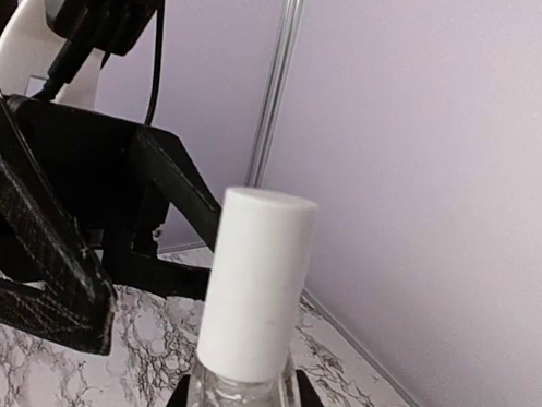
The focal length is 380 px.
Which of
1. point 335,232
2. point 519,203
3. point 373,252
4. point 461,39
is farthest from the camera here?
point 335,232

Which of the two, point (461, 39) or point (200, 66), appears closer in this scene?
point (461, 39)

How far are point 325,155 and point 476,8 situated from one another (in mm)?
422

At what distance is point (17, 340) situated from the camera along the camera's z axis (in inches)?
19.72

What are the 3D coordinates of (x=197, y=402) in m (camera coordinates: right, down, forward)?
(-0.013, 0.037, 0.062)

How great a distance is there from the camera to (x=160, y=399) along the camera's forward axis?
1.649 feet

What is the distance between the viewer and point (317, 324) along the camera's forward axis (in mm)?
742

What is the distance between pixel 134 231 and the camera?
0.455 feet

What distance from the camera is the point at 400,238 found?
2.134ft

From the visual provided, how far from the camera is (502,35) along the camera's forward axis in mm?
459

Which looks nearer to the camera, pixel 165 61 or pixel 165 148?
pixel 165 148

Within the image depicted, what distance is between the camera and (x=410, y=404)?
599 millimetres

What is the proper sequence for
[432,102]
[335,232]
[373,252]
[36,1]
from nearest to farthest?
1. [36,1]
2. [432,102]
3. [373,252]
4. [335,232]

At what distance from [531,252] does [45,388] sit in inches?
29.45

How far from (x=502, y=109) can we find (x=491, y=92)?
0.106 feet

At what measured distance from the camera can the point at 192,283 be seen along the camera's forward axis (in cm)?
12.4

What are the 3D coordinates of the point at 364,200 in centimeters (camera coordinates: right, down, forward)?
(18.0, -0.6, 70.8)

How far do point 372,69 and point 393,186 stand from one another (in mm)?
222

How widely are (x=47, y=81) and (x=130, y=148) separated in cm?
4.3

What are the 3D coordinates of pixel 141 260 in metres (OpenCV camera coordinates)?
(-0.049, 0.022, 0.136)

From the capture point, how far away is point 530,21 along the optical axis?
41.8 cm

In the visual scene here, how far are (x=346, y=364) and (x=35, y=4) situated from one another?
0.710 m
